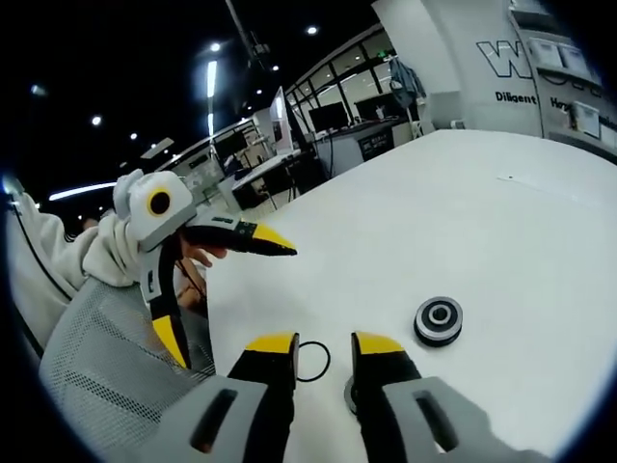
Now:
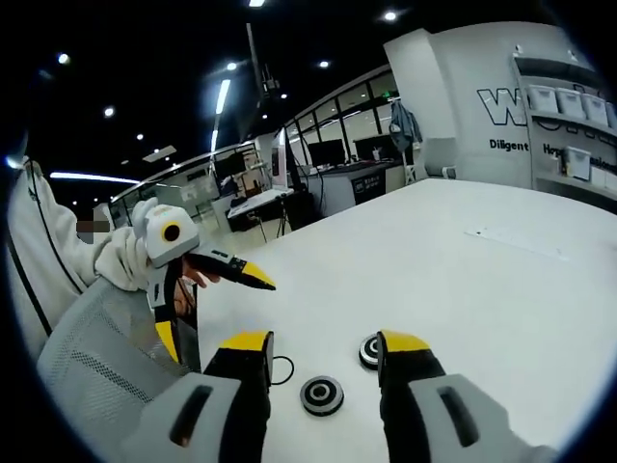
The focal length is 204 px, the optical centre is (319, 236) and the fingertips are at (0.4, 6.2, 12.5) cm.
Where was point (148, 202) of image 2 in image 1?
[132, 175]
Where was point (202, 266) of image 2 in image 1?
[204, 240]
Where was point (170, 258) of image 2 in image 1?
[162, 237]
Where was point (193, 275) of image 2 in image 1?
[195, 254]
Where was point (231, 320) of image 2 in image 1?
[248, 299]
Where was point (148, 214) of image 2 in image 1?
[132, 188]
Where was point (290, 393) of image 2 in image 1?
[327, 390]
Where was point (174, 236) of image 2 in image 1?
[163, 208]
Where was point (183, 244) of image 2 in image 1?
[176, 216]
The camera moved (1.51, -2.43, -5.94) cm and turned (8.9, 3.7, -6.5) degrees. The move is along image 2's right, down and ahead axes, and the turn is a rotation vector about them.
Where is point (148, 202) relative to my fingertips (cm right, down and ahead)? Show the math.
Match in image 1: (132, 175)
Lens distortion: too large to triangulate
Depth by eye ≈ 19.3 cm
Right of the camera ≈ -22.1 cm
Down from the camera ≈ -4.5 cm
From the fingertips = (right, down, depth) − fingertips = (-22.1, -4.5, 19.3) − (0.4, 6.2, 12.5) = (-22.5, -10.7, 6.8) cm
Between the fingers? no
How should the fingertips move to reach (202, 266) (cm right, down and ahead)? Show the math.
Match in image 1: (204, 240)
Lens distortion: too large to triangulate
Depth by eye ≈ 24.9 cm
Right of the camera ≈ -16.2 cm
Down from the camera ≈ 4.2 cm
From the fingertips = (right, down, depth) − fingertips = (-16.2, 4.2, 24.9) − (0.4, 6.2, 12.5) = (-16.6, -2.0, 12.4) cm
Between the fingers? no
